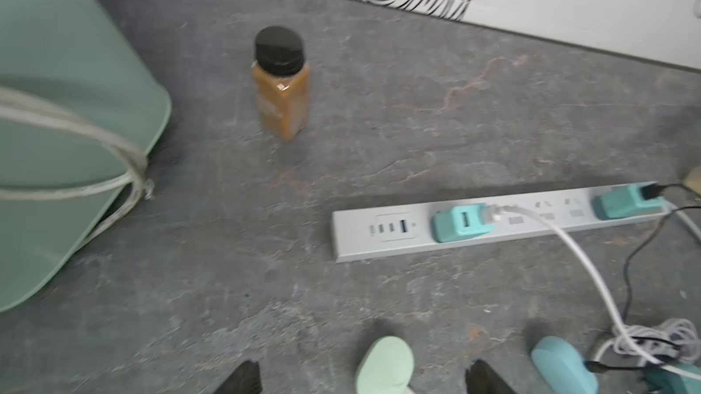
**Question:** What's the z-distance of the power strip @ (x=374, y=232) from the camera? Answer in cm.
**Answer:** It's 29.1 cm away.

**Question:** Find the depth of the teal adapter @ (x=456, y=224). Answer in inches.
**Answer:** Somewhere near 10.2 in.

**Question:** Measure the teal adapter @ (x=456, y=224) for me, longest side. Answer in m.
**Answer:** I make the teal adapter @ (x=456, y=224) about 0.046 m.

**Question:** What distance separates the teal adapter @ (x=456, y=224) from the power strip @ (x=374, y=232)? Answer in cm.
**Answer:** Around 7.8 cm.

